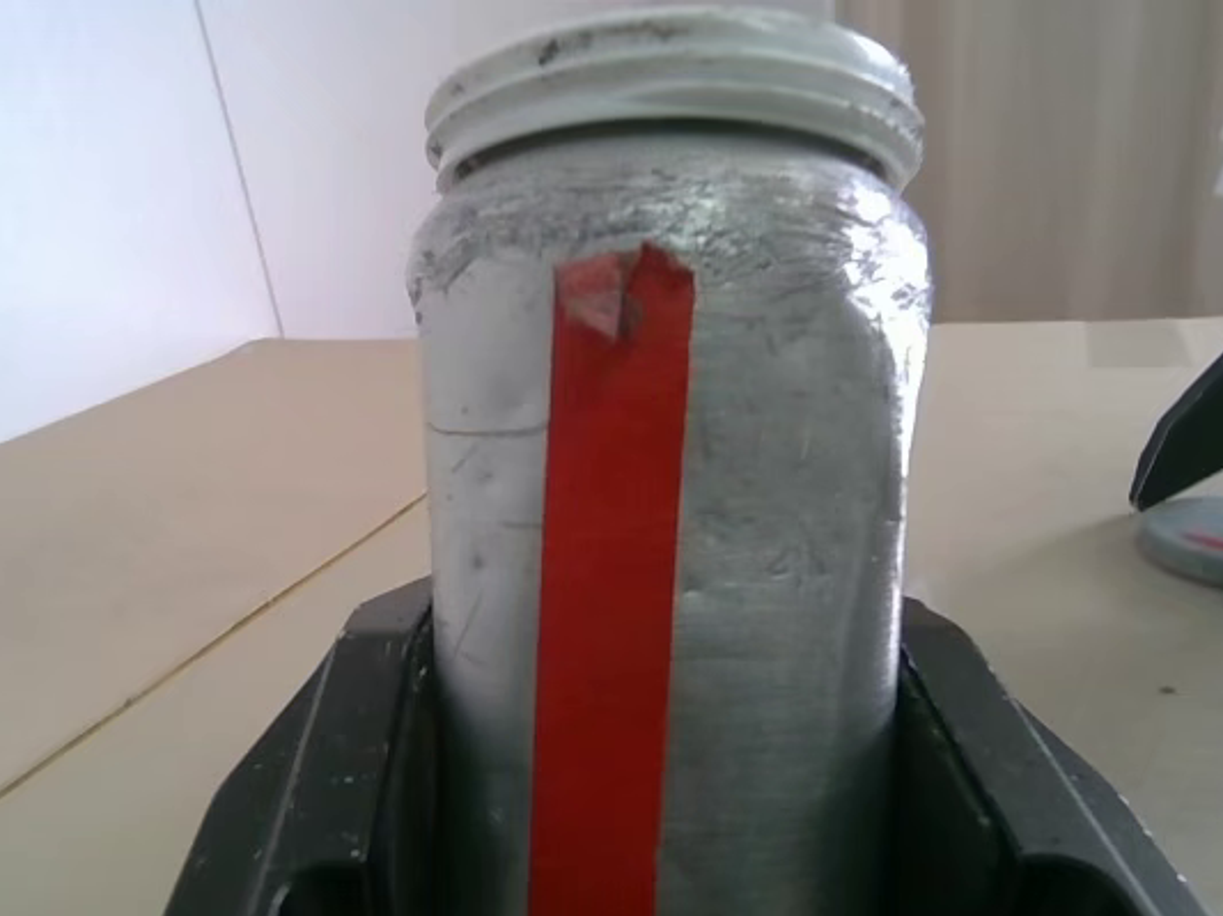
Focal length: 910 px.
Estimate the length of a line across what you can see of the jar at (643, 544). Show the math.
Real size: about 3.5 cm
Endpoints: (433, 553), (903, 535)
Apparent size = sqrt((903 - 433)^2 + (553 - 535)^2) = 470 px
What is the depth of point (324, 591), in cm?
35.7
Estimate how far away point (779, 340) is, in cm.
6.1
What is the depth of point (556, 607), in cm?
6.1
